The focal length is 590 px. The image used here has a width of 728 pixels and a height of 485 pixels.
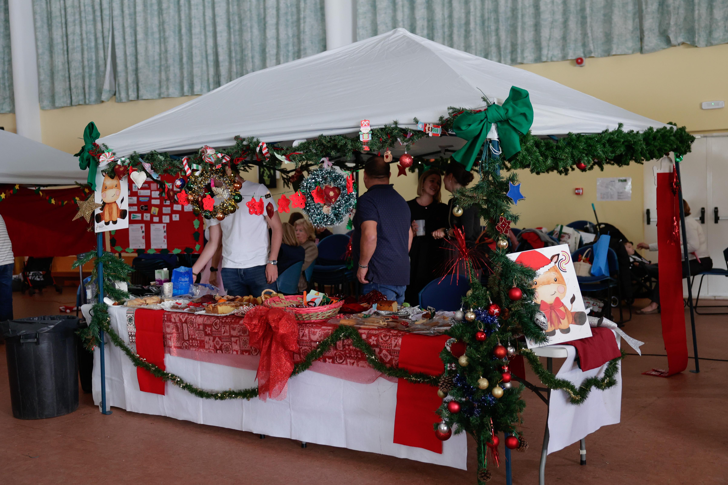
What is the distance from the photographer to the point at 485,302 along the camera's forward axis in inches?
103

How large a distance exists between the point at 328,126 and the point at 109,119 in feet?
27.4

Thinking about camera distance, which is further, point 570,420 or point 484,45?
point 484,45

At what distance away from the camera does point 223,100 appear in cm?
396

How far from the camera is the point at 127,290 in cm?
415

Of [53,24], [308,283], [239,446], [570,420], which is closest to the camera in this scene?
[570,420]

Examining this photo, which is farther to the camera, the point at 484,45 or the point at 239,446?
the point at 484,45

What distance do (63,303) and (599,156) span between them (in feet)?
26.0

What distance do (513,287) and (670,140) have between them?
1942mm

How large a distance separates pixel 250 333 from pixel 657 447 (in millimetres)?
2287

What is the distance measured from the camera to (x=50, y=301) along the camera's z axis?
8.86m

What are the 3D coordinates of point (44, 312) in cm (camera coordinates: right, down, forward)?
(-426, 93, 783)

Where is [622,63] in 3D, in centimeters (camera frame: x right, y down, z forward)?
(338, -234, 780)

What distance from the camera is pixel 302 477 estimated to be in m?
2.94

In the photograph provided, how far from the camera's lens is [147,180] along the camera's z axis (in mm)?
6434

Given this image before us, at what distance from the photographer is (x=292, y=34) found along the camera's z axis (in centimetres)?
917

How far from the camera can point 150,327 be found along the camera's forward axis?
3716 millimetres

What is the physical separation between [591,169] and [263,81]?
2.22m

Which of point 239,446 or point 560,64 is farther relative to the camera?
point 560,64

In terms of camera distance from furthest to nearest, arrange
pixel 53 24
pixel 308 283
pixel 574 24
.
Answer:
1. pixel 53 24
2. pixel 574 24
3. pixel 308 283

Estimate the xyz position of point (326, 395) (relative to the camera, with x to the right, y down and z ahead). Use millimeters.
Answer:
(-200, 823, 3164)

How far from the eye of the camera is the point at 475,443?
338 centimetres

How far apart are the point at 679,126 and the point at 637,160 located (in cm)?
386
